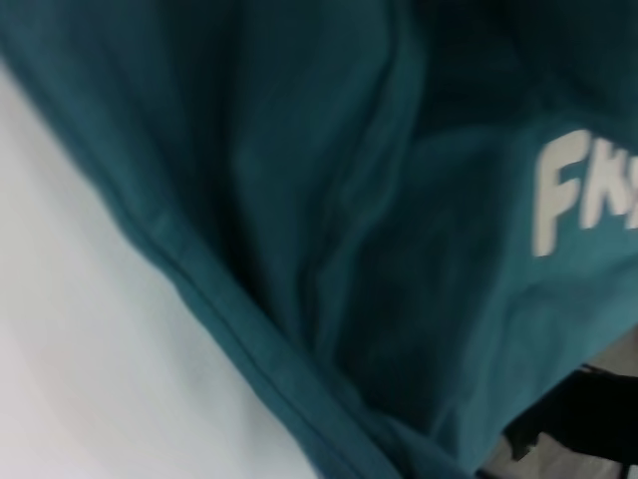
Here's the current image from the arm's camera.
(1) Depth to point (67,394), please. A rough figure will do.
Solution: Looks like 0.14 metres.
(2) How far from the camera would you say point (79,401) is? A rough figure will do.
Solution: Point (79,401) sits about 0.14 metres away.
